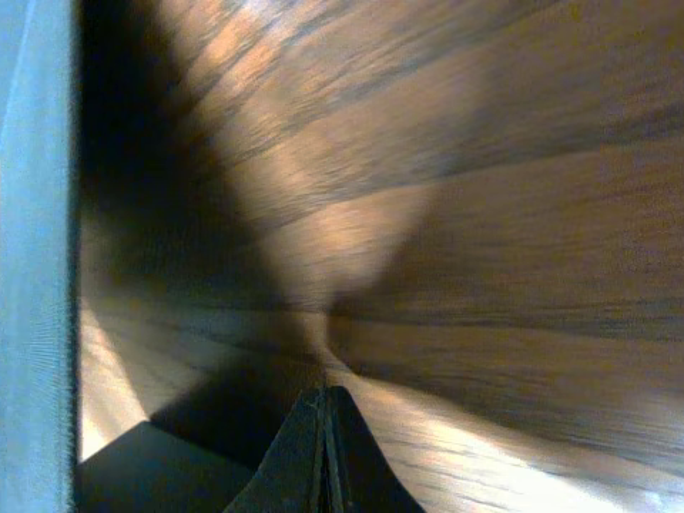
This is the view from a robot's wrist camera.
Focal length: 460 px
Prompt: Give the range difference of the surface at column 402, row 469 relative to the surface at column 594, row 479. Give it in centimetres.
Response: It's 3.5 cm farther away.

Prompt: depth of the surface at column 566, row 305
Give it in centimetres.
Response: The depth is 6.3 cm.

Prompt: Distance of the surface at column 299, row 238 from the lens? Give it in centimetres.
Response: Somewhere near 9.5 cm.

